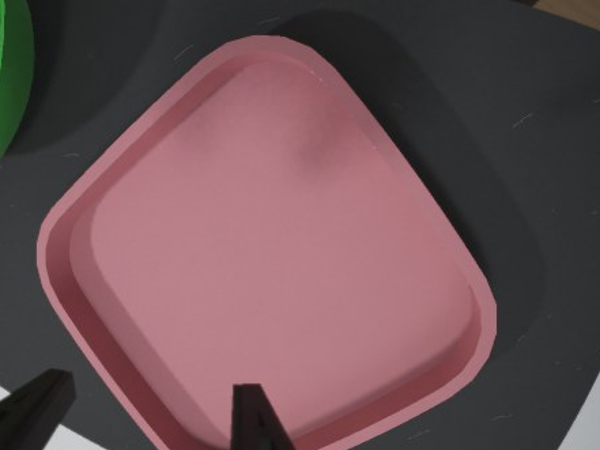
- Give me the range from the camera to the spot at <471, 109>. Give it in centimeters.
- 18.2 cm
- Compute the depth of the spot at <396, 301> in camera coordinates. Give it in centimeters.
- 20.0 cm
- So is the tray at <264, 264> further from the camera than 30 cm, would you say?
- No
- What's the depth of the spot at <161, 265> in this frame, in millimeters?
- 220 mm
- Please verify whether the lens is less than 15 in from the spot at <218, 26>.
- Yes
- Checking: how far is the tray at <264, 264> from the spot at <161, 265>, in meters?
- 0.057 m
